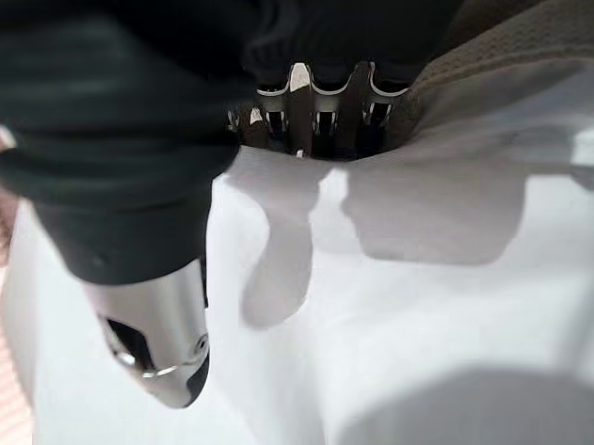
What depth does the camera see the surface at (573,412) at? 110 mm.
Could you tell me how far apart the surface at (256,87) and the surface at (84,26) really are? Approximately 35 mm.
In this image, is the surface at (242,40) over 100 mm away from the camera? no
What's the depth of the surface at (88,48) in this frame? 43 mm.
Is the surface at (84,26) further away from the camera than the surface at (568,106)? no
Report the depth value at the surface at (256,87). Close to 69 mm.
